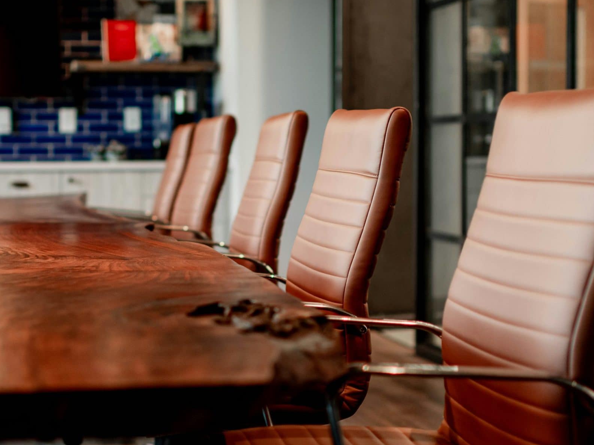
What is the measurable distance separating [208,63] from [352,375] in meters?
4.98

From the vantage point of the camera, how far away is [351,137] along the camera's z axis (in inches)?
73.9

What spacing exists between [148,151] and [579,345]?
5.22m

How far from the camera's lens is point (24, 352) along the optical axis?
2.70 feet

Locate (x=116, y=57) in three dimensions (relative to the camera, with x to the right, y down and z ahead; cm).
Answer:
(-122, -112, 576)

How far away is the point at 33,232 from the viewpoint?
2197mm

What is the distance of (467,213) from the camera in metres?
3.70

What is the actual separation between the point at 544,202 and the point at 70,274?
0.75 metres

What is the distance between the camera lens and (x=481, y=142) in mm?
3592

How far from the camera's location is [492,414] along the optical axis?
1274 mm

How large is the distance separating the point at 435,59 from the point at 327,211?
221 cm

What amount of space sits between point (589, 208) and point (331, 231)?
80cm

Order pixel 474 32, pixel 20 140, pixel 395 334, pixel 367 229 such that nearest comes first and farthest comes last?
pixel 367 229 → pixel 474 32 → pixel 395 334 → pixel 20 140

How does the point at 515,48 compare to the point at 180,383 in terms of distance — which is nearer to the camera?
the point at 180,383

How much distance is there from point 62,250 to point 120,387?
3.63ft

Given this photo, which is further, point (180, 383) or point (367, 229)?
point (367, 229)

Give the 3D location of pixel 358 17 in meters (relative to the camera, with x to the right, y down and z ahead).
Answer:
(0.35, -1.16, 4.91)

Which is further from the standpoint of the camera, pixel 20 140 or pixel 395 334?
pixel 20 140

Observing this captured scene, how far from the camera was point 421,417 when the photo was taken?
308 centimetres

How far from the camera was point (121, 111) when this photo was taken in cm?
612

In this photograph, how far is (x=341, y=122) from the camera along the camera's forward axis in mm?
1979

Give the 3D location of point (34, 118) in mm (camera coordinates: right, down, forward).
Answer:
(-1857, -741, 5984)

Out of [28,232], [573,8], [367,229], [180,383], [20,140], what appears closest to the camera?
[180,383]
